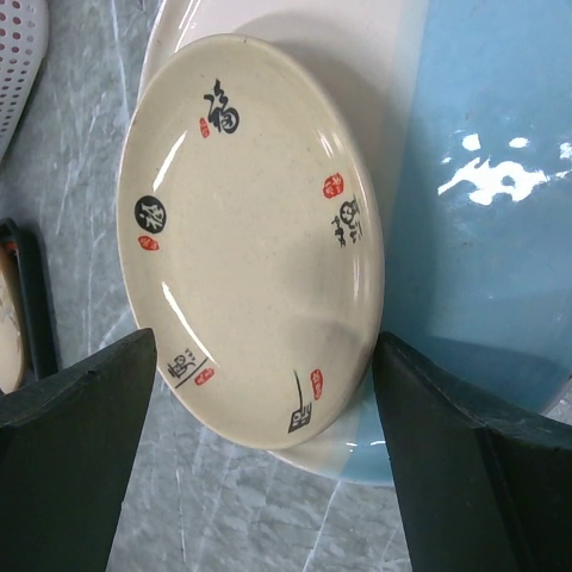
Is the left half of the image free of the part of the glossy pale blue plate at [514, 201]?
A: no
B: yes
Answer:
B
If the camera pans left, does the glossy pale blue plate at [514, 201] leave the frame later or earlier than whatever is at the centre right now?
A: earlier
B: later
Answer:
A
